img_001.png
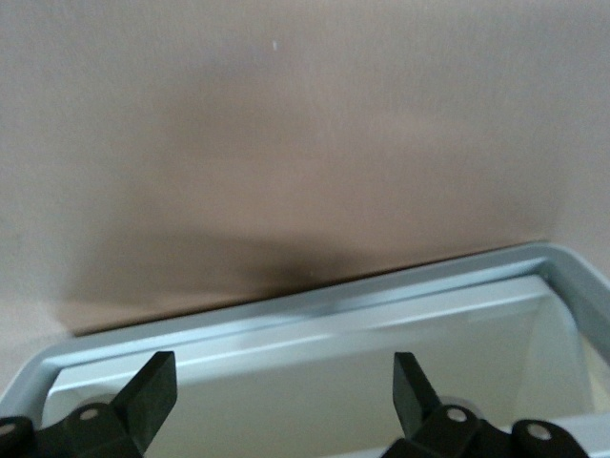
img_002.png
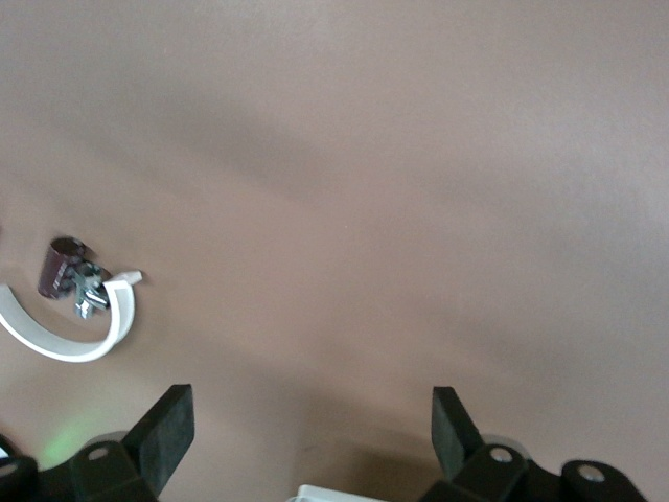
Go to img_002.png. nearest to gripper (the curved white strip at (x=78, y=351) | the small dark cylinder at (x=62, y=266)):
the small dark cylinder
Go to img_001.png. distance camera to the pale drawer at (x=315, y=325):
18 centimetres
